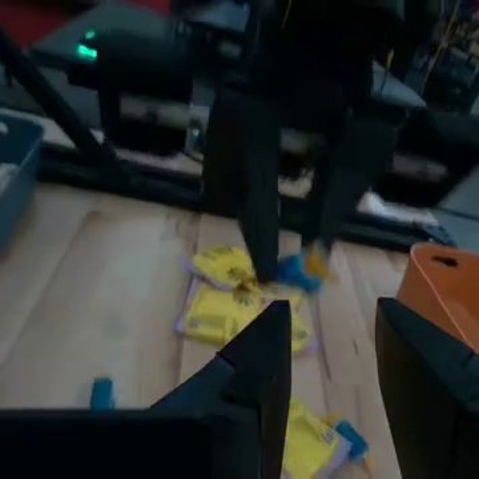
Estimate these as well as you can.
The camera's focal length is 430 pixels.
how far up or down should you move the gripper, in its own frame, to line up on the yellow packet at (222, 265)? Down by 14 cm
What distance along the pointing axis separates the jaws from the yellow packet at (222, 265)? 36 cm
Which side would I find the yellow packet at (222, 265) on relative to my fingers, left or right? Left
